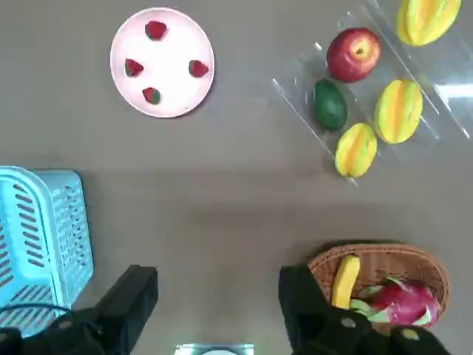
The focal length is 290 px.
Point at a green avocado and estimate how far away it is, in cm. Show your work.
Pixel: (329, 104)
Opposite edges: (330, 80), (330, 131)
Apparent size = 131 - 80 = 51 px
Physical size ≈ 9.2 cm
Depth = focal length * physical size / apparent size = 290 * 9.2 / 51 = 52.3 cm
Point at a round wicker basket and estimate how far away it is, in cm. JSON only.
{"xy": [429, 266], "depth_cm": 62.6}
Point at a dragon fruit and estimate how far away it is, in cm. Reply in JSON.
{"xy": [403, 302], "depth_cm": 59.9}
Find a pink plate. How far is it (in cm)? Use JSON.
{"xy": [162, 63], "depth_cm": 55.9}
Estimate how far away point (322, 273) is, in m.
0.657
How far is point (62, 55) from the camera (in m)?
0.556
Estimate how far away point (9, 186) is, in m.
0.607
